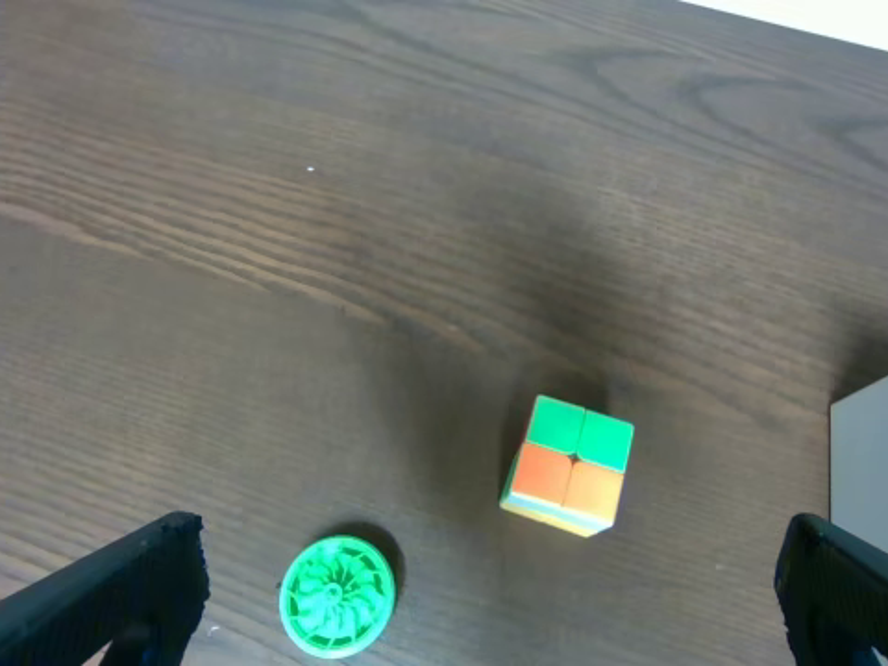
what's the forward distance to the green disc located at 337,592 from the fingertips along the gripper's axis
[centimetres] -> 12.2 centimetres
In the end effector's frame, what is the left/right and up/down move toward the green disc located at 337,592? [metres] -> 0.066 metres left; 0.154 metres down
